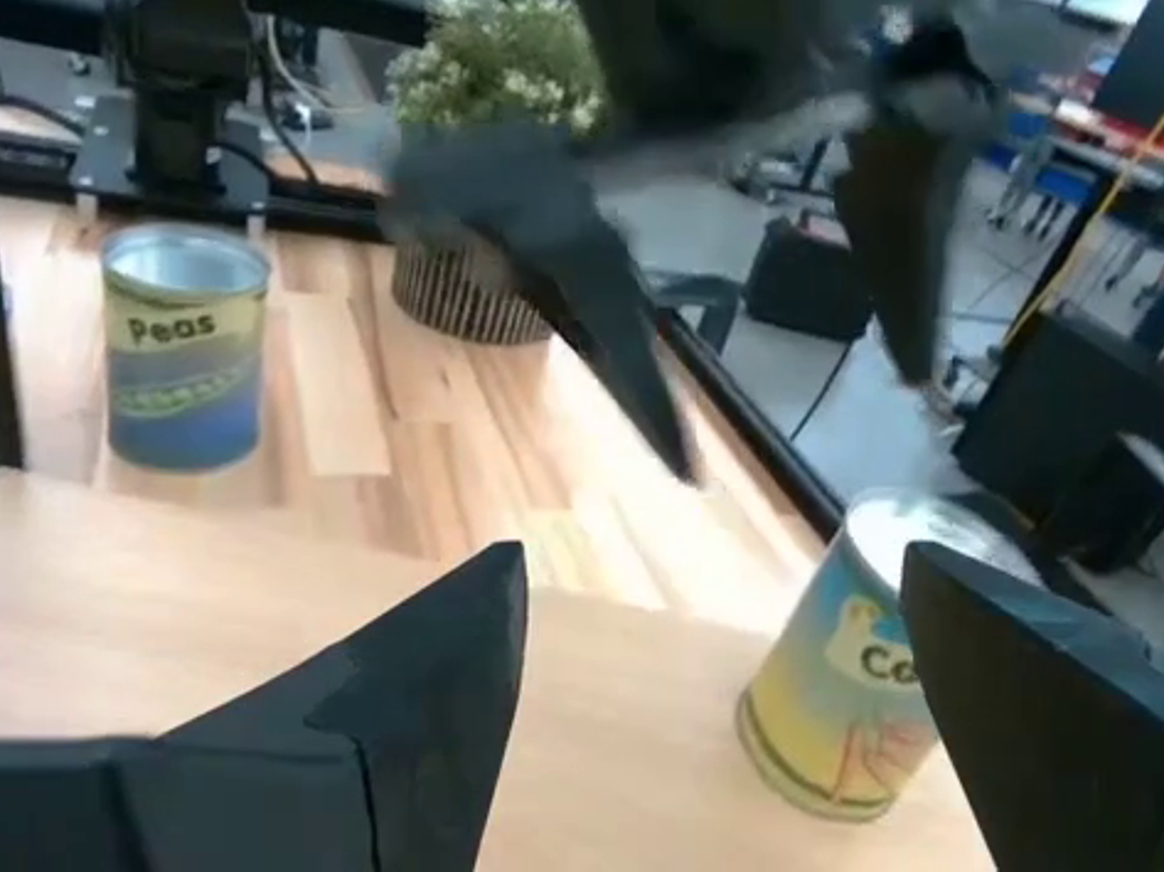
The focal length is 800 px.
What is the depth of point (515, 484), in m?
0.457
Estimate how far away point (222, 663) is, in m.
0.259
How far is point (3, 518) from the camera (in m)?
0.278
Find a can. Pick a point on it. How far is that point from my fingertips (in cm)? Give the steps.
Where the fingertips would meet: pixel (729, 571), depth ≈ 10.9 cm
Can: pixel (183, 269), depth ≈ 35.9 cm
Ahead = object depth - fingertip depth = 35.9 - 10.9 = 25.0 cm
Right of the fingertips ≈ -22.3 cm
Down from the fingertips ≈ -9.3 cm
Distance = sqrt(ahead^2 + right^2 + down^2) = sqrt(25.0^2 + (-22.3)^2 + (-9.3)^2) = 34.8 cm
